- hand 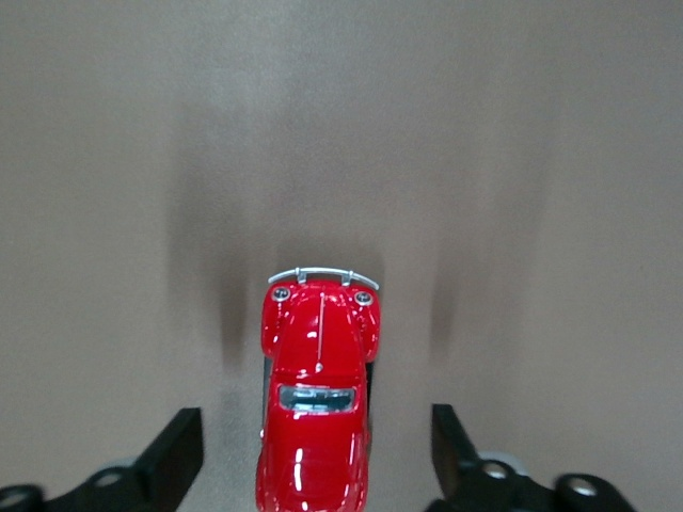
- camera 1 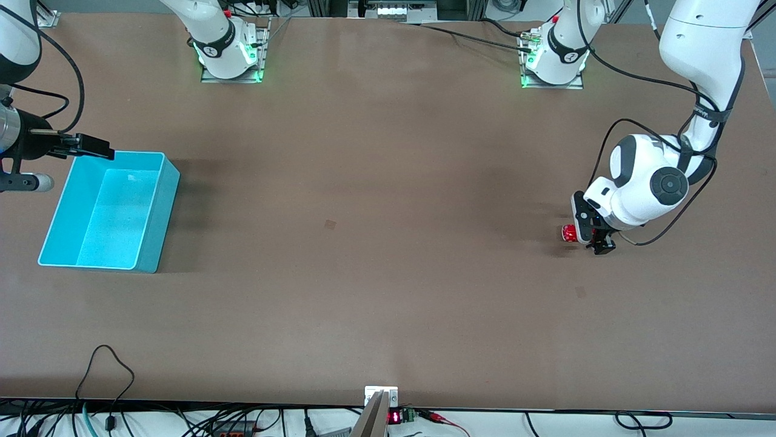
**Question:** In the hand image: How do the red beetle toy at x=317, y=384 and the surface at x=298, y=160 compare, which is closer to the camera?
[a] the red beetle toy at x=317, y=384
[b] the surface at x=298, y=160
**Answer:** [a] the red beetle toy at x=317, y=384

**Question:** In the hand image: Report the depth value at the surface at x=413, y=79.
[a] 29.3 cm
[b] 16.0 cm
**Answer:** [b] 16.0 cm

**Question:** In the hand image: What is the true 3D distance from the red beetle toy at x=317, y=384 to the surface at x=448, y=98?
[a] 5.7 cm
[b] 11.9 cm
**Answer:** [b] 11.9 cm

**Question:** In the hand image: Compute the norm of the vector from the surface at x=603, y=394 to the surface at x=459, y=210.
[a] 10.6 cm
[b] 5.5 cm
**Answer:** [a] 10.6 cm

